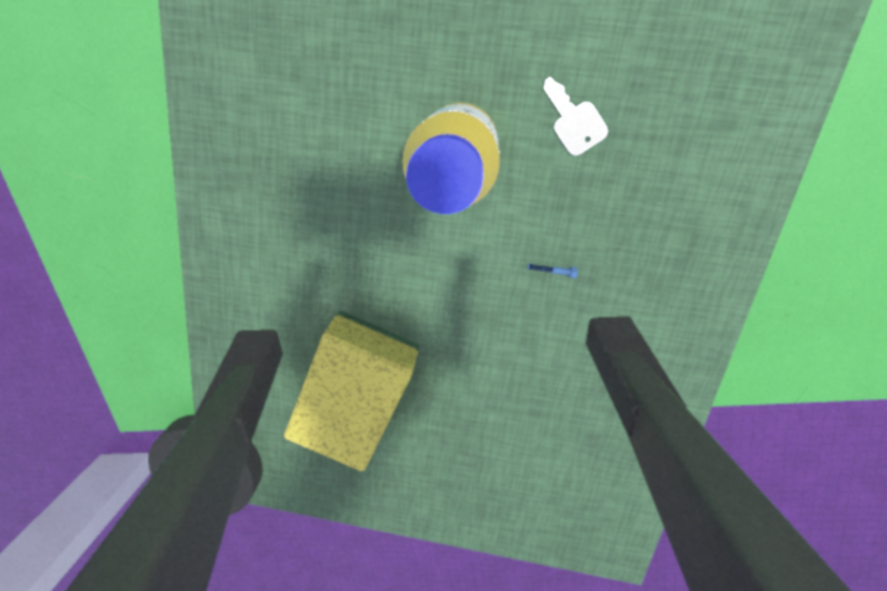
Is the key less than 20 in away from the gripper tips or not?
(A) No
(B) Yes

B

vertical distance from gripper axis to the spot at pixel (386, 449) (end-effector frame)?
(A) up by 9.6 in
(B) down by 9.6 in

B

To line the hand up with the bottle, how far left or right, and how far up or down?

Right by 0.4 in, up by 0.5 in

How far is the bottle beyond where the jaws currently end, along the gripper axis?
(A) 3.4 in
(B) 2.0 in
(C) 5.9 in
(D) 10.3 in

A

